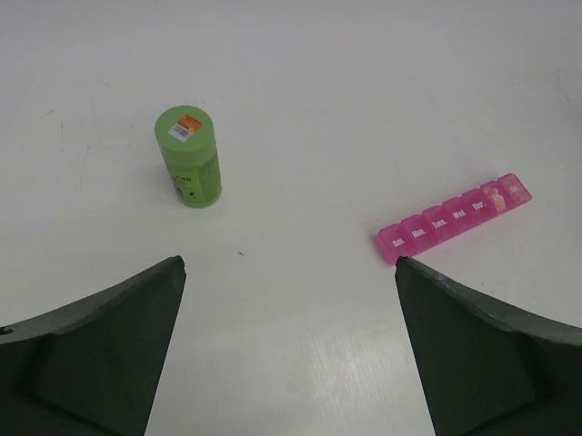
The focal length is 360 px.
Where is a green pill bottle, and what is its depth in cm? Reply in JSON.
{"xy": [185, 127], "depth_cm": 30.0}
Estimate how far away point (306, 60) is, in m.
0.496
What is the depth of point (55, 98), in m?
0.427
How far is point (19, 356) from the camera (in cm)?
6.1
